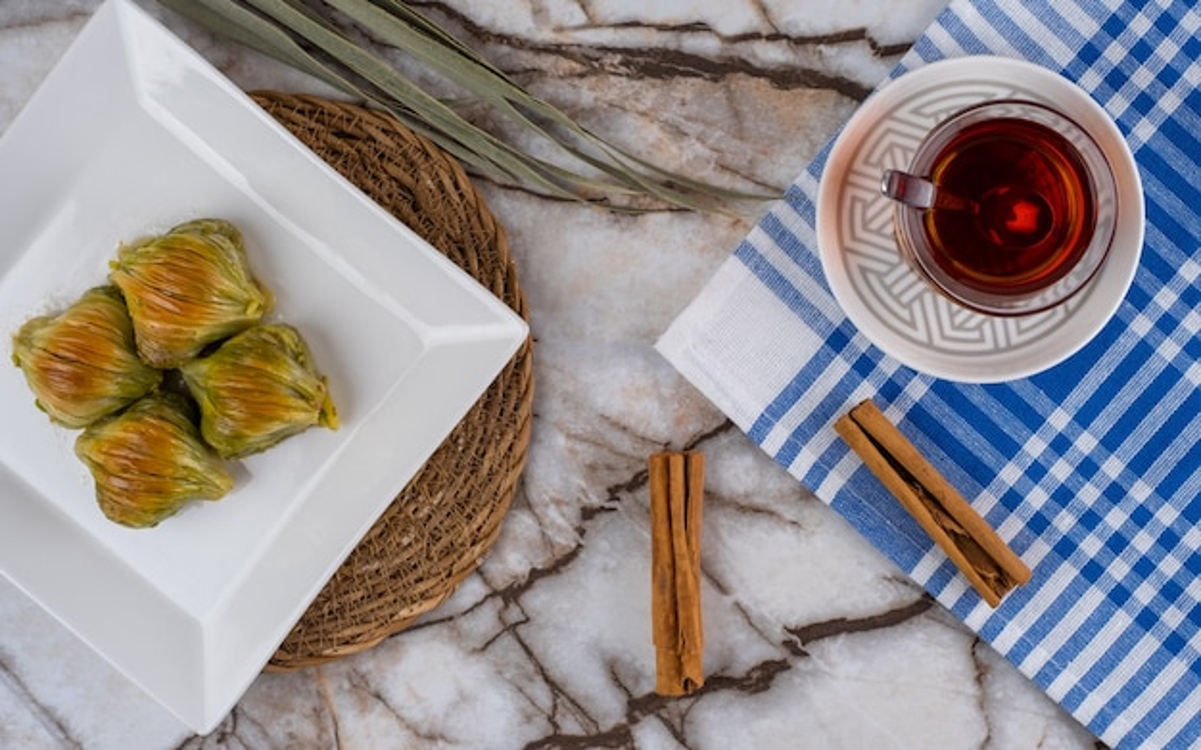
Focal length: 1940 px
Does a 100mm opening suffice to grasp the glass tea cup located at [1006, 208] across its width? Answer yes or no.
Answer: Yes
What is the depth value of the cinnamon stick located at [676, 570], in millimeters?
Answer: 711mm
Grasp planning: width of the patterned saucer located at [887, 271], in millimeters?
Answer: 114mm
